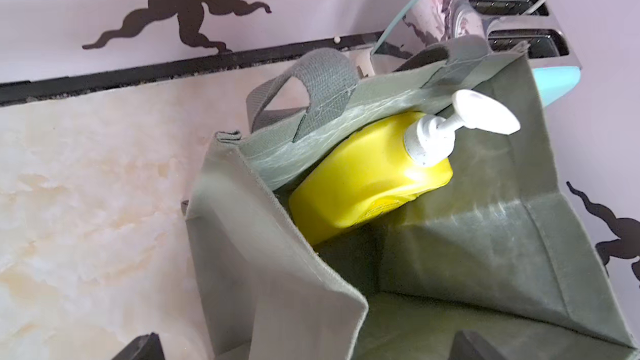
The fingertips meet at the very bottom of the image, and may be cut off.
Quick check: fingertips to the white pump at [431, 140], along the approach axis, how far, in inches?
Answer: 7.0
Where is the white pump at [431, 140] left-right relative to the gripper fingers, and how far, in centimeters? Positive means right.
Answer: 9.8
